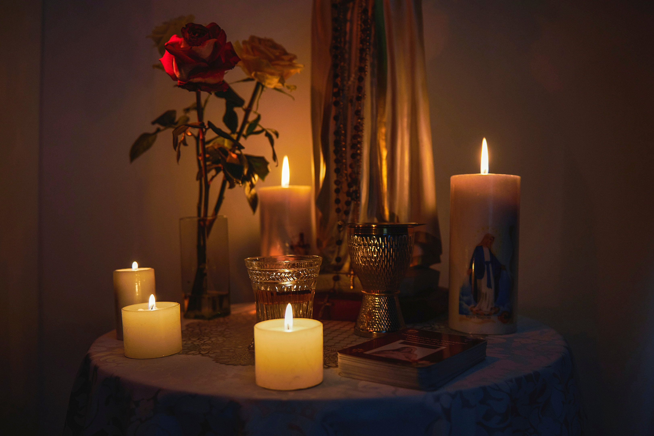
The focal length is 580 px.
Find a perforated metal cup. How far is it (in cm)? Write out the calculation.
Pixel: (380, 273)
Endpoints: (377, 336), (382, 223)
Size in pixels = sqrt((382 - 377)^2 + (336 - 223)^2) = 113 px
Real size: about 11.3 cm
Distance from the camera = focal length * real size / size in pixels = 580 * 11.3 / 113 = 58.0 cm
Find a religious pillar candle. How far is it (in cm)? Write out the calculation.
Pixel: (482, 252)
Endpoints: (482, 332), (484, 138)
Size in pixels = sqrt((484 - 482)^2 + (332 - 138)^2) = 194 px
Real size: about 20.0 cm
Distance from the camera = focal length * real size / size in pixels = 580 * 20.0 / 194 = 59.8 cm
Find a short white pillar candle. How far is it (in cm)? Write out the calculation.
Pixel: (288, 353)
Endpoints: (282, 389), (289, 304)
Size in pixels = sqrt((289 - 282)^2 + (389 - 304)^2) = 85 px
Real size: about 6.5 cm
Distance from the camera = focal length * real size / size in pixels = 580 * 6.5 / 85 = 44.4 cm
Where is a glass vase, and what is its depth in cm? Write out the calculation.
Pixel: (205, 267)
Endpoints: (203, 219), (206, 318)
Size in pixels = sqrt((206 - 203)^2 + (318 - 219)^2) = 99 px
Real size: about 12.0 cm
Distance from the camera = focal length * real size / size in pixels = 580 * 12.0 / 99 = 70.3 cm
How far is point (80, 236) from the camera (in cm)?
82.0
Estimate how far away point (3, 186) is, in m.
0.754
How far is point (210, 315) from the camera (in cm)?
68.6
